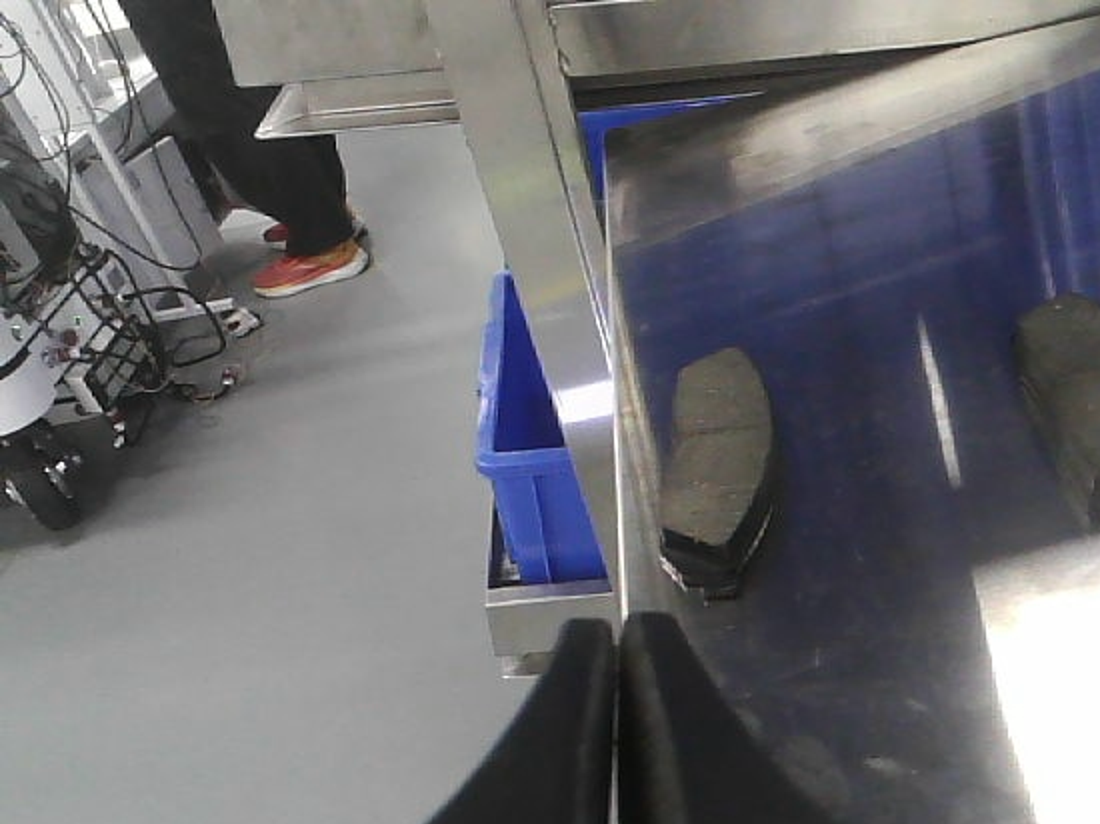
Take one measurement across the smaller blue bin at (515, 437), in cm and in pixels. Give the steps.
Actual size ≈ 25.8 cm
Edge pixels: (484, 337), (561, 581)
Size in the image = √((561 - 484)² + (581 - 337)²) = 256 px
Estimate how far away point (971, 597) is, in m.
0.27
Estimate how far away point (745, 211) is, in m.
0.47
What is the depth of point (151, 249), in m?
2.22
